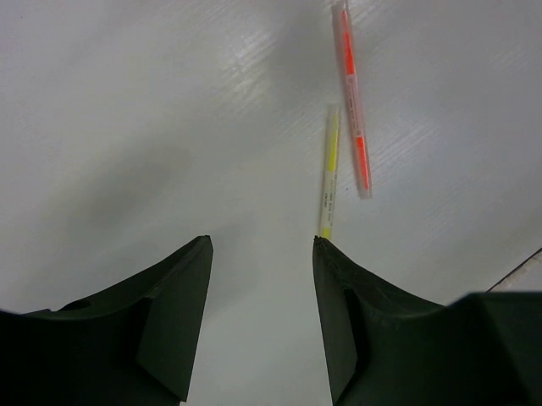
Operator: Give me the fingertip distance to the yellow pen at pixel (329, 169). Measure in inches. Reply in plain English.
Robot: Looks like 6 in.
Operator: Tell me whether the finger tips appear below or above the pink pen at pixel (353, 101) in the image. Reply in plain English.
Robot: The finger tips appear below the pink pen at pixel (353, 101) in the image.
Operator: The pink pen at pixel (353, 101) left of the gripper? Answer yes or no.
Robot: No
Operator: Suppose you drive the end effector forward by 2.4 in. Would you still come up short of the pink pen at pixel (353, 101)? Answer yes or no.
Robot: Yes
